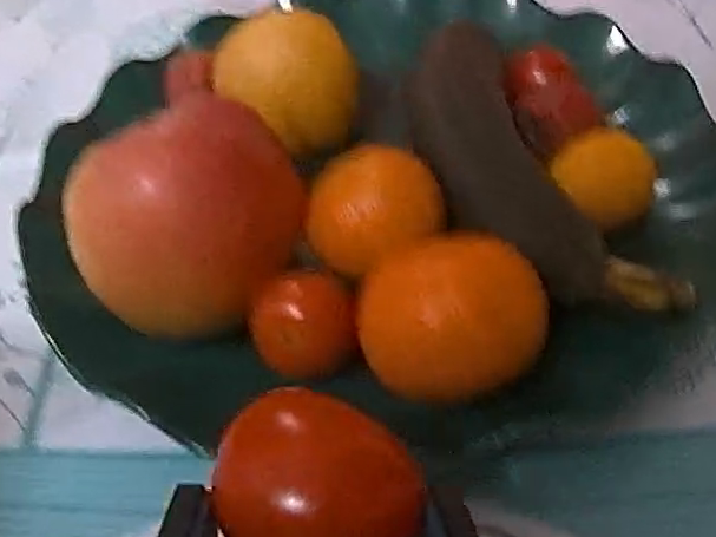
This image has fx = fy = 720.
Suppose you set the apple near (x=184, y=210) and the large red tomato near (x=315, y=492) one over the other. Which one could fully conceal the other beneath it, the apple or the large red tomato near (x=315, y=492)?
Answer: The apple.
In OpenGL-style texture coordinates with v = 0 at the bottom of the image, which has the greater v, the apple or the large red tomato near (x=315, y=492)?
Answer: The apple.
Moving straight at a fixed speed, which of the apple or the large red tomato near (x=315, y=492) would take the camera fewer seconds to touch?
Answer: The large red tomato.
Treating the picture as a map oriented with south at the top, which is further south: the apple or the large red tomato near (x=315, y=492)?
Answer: The apple.
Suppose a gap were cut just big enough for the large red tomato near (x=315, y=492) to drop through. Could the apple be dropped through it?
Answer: No.
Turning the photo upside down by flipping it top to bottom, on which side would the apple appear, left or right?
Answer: Left.
